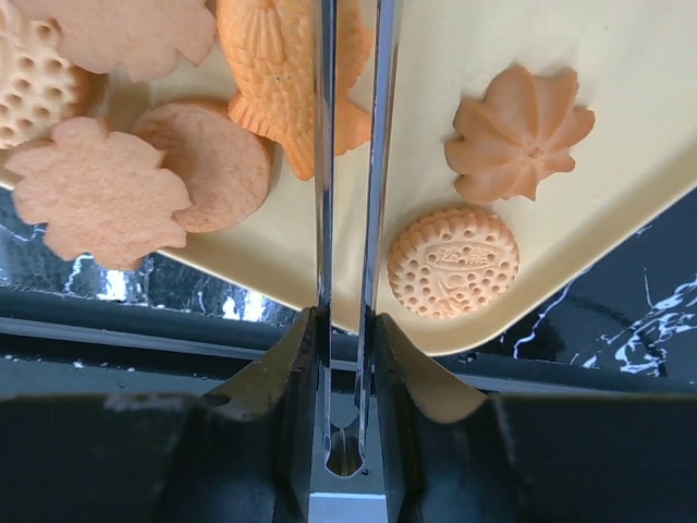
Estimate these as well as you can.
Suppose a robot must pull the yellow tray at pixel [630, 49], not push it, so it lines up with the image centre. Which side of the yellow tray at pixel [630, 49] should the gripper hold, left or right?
Left
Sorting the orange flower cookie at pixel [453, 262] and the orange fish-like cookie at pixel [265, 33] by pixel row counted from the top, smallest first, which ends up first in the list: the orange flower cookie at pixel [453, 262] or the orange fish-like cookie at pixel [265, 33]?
The orange fish-like cookie
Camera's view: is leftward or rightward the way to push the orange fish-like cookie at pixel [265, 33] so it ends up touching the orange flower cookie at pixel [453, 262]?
Rightward
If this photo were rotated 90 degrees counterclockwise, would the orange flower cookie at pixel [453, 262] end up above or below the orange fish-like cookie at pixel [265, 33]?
Above
